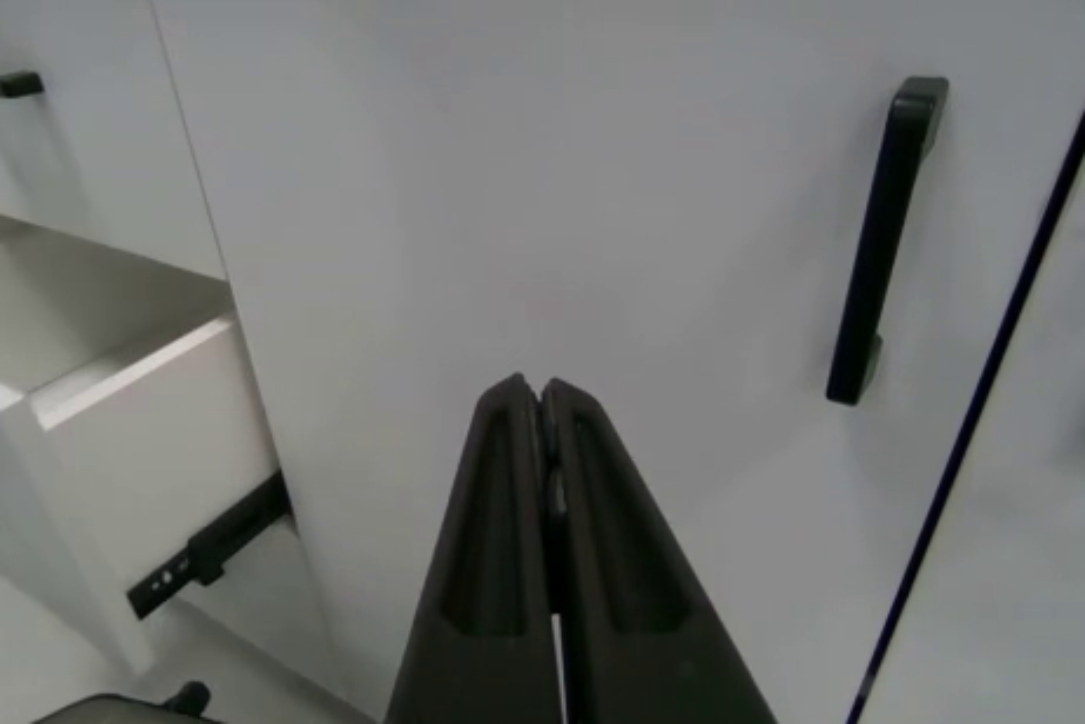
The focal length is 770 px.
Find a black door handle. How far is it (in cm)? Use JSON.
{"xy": [919, 102], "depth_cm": 20.0}
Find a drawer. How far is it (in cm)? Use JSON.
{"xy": [69, 156], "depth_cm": 49.7}
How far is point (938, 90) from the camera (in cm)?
20.5
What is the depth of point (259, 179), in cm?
39.9
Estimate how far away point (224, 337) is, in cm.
50.3
